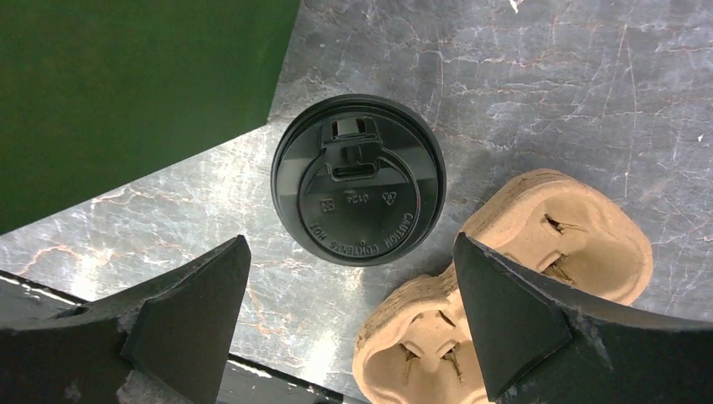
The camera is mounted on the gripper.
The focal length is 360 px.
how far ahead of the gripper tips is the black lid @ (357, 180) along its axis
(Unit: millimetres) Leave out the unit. 39
